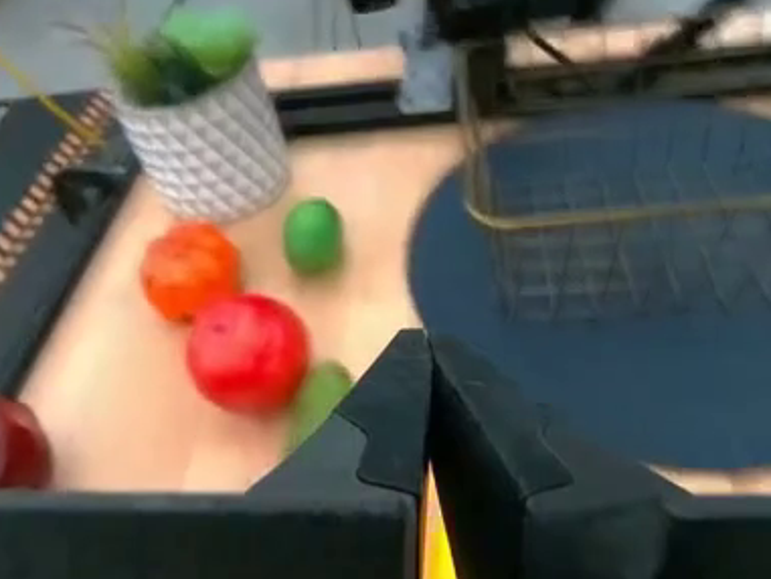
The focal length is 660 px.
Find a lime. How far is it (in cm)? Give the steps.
Pixel: (310, 229)
Edge pixels: (312, 199), (312, 274)
Span in the image = 274 − 199 = 75 px
Physical span ≈ 6.0 cm
Depth = focal length × physical span / span in the image = 660 × 6.0 / 75 = 52.8 cm
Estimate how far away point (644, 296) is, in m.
0.464
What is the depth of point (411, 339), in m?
0.103
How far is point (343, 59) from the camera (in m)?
0.788
